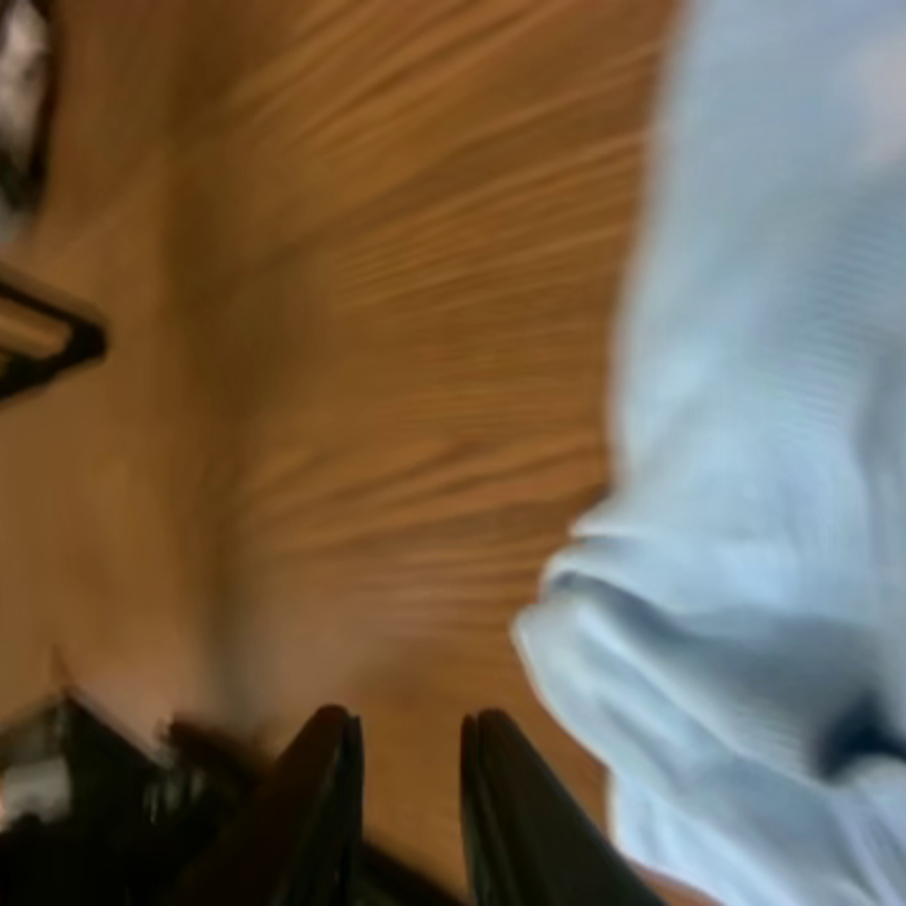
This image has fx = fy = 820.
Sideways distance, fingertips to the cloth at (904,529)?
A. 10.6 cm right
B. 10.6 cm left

A. 10.6 cm right

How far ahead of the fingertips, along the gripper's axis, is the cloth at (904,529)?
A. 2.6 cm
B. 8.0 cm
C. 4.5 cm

B. 8.0 cm

